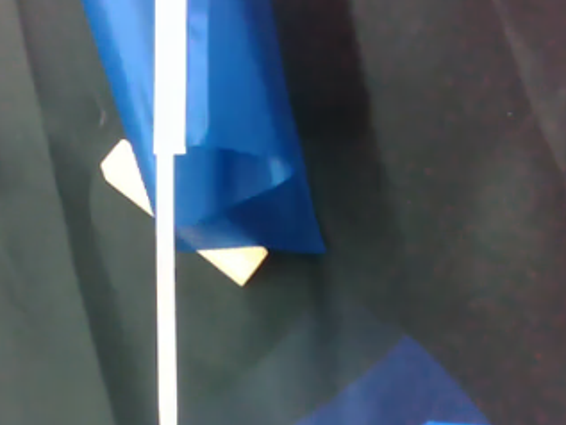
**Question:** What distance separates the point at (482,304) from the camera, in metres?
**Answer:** 0.349 metres or so.

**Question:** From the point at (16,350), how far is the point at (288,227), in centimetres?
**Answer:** 12.2 centimetres

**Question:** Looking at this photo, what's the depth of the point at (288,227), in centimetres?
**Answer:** About 32.8 centimetres from the camera.

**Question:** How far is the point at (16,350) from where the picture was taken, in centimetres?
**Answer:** Depth: 32.0 centimetres.

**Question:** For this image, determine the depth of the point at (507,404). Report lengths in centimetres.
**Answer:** I'd say 34.1 centimetres.

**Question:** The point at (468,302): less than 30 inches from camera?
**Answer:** Yep

